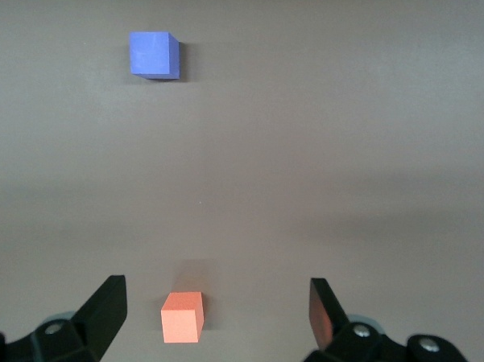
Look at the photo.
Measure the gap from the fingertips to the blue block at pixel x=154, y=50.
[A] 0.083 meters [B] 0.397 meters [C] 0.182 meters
B
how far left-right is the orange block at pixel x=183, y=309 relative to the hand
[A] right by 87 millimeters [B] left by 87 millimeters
B
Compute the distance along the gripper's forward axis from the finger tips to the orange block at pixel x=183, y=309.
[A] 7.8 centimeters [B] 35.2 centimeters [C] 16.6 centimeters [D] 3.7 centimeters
B
